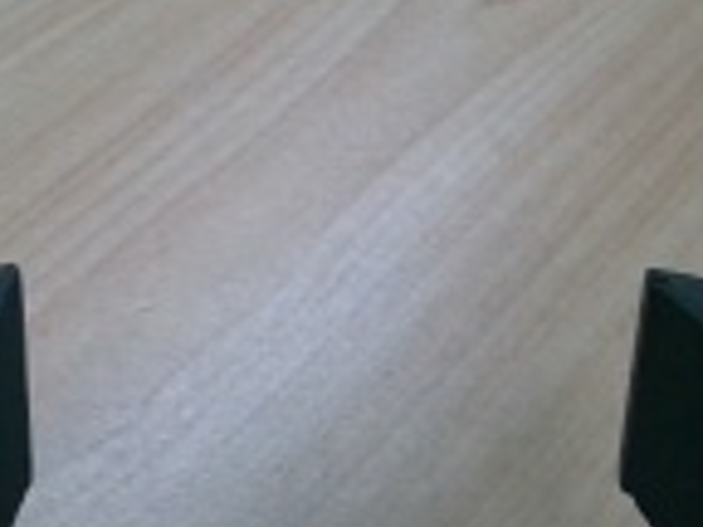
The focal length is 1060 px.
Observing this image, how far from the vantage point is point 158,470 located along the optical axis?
13.2 centimetres

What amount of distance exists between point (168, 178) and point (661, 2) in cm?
9.2

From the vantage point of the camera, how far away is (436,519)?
130 millimetres

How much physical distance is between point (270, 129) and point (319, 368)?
0.045 metres

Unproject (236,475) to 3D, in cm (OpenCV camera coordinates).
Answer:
(-1.5, 2.7, 13.2)

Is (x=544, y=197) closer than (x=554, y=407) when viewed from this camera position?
No

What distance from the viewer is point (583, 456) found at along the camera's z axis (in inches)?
5.39

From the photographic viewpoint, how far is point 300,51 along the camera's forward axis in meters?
0.180

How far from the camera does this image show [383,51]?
180 millimetres

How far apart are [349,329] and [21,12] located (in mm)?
87

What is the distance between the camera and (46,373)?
0.457ft

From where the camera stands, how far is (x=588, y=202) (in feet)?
0.533

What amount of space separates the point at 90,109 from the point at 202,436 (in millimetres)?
63

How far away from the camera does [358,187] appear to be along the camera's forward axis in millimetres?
162

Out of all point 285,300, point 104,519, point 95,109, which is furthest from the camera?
point 95,109

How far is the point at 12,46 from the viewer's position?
0.178m

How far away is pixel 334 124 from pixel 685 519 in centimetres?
9.3

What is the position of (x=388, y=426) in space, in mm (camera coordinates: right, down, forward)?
(4, 21, 138)

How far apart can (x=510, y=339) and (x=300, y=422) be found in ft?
0.103

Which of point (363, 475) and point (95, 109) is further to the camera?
point (95, 109)

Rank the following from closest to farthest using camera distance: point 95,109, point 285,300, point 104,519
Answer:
point 104,519 → point 285,300 → point 95,109

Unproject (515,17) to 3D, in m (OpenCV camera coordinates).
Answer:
(0.027, -0.042, 0.187)

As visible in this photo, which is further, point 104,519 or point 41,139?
point 41,139
